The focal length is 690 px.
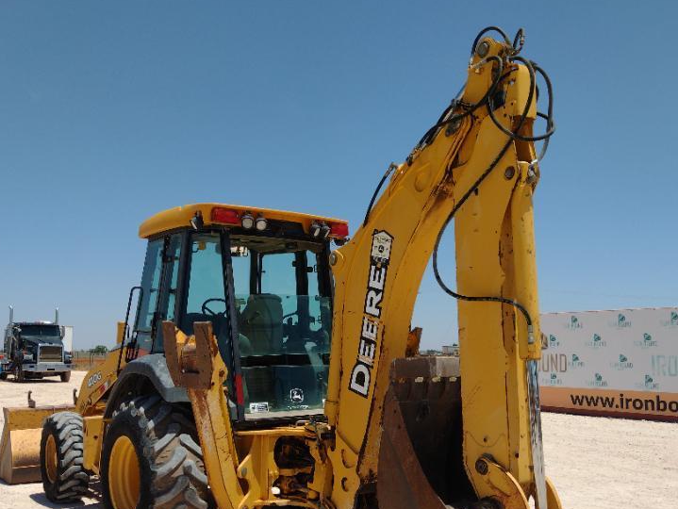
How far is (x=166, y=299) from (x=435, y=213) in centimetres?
268

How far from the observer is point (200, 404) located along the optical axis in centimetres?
497

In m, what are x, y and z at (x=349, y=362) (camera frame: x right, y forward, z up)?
(0.07, 4.61, -0.73)

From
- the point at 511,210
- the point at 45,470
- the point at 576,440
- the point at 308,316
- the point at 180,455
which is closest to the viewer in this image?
the point at 511,210

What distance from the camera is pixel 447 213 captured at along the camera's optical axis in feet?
14.3

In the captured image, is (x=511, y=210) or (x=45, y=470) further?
(x=45, y=470)

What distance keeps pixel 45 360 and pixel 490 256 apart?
2715 cm

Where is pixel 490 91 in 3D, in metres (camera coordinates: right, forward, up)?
(0.87, 4.05, 0.92)

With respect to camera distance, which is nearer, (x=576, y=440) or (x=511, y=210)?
(x=511, y=210)

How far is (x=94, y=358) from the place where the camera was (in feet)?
142

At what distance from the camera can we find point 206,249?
5762 millimetres

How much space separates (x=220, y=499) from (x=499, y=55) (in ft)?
11.5

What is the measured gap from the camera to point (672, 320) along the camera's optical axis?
1582 cm

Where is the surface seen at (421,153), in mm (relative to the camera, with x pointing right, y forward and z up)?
(519, 4460, 639)

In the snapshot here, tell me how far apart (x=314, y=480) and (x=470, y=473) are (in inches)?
57.1

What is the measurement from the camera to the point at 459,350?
13.2 ft

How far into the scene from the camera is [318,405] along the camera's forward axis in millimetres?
5531

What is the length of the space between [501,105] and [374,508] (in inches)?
119

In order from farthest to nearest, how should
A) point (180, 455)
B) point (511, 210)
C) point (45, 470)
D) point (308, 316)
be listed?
point (45, 470) → point (308, 316) → point (180, 455) → point (511, 210)

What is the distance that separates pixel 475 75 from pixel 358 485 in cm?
267

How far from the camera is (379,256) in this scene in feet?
15.0

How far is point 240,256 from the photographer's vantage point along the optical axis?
19.6 feet

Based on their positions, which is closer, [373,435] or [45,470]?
[373,435]
